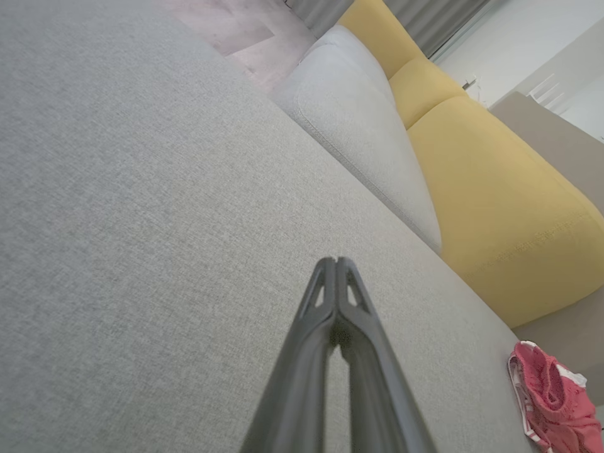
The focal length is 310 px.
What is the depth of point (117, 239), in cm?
16.6
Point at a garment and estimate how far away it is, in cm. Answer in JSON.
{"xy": [558, 411], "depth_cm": 38.7}
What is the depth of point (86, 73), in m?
0.211
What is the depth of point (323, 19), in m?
3.043
